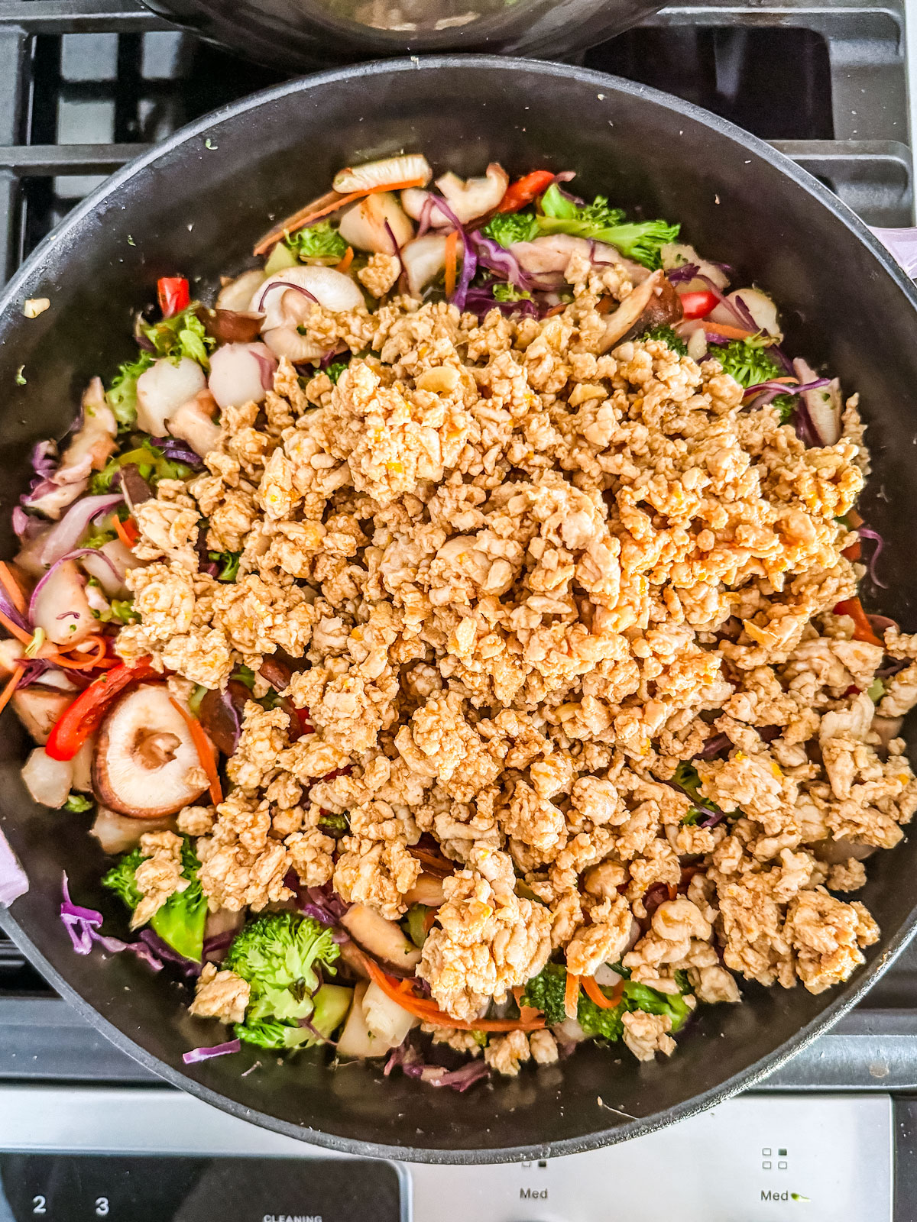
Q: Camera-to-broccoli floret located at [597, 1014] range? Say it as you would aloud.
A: Thirty-two centimetres
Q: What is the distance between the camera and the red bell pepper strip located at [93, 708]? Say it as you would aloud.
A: Thirty-two centimetres
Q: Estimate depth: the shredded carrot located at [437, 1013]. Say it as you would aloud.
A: Thirty-one centimetres
